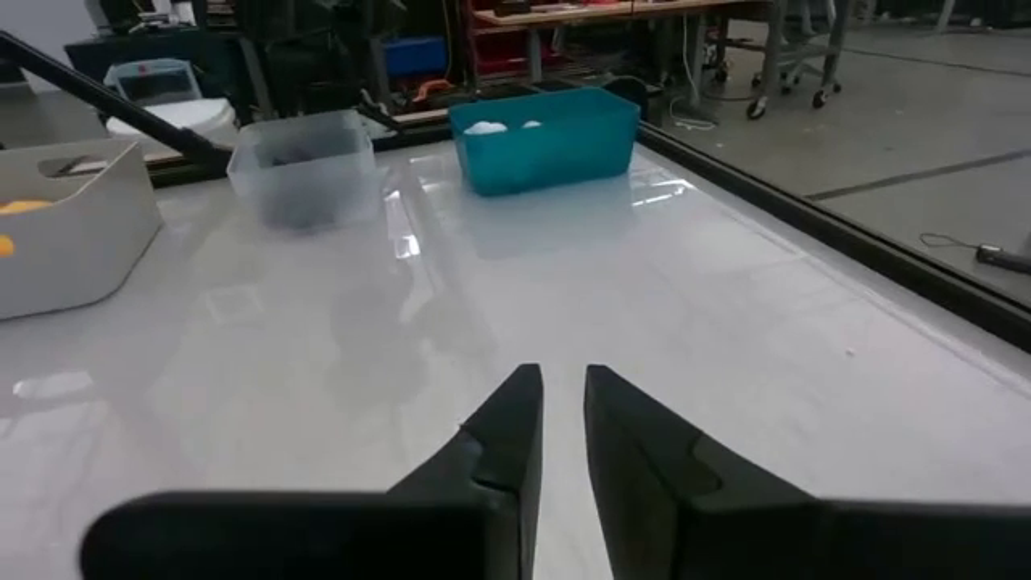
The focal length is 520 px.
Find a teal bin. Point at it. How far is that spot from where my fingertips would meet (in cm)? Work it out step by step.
Where the fingertips would meet: pixel (568, 382), depth ~ 10.9 cm
Teal bin: pixel (540, 153), depth ~ 51.1 cm
Ahead = object depth - fingertip depth = 51.1 - 10.9 = 40.2 cm
Right of the fingertips ~ 1.2 cm
Down from the fingertips ~ -15.5 cm
Distance = sqrt(ahead**2 + right**2 + down**2) = sqrt(40.2**2 + 1.2**2 + (-15.5)**2) = 43.1 cm
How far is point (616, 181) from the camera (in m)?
0.547
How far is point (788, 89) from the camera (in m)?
3.991
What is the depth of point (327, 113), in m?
0.599
